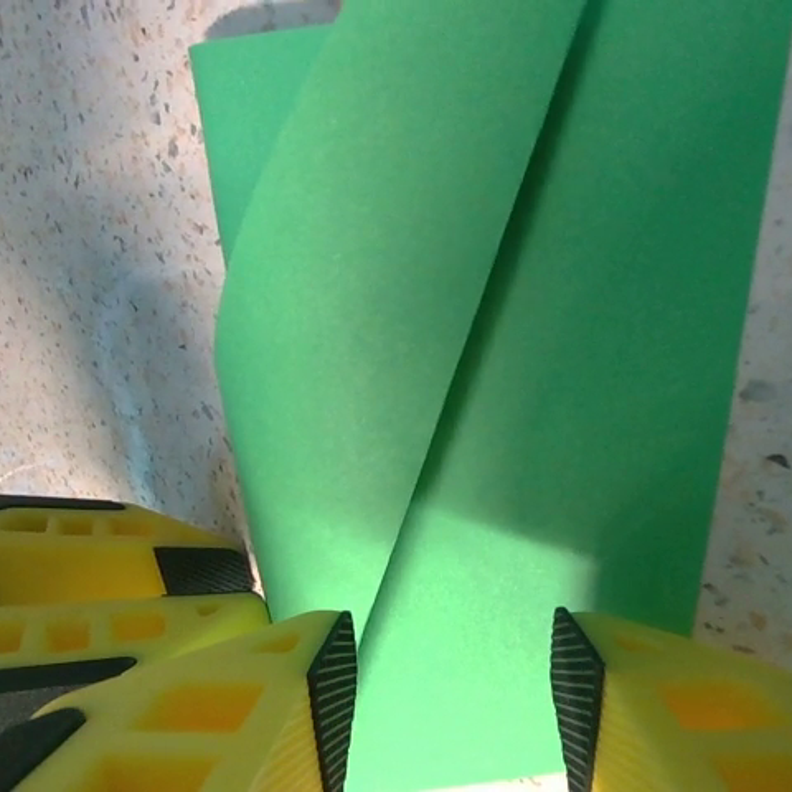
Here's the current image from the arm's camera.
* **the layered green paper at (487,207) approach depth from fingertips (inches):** 0.6
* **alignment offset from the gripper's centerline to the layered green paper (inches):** right 0.2, up 2.3
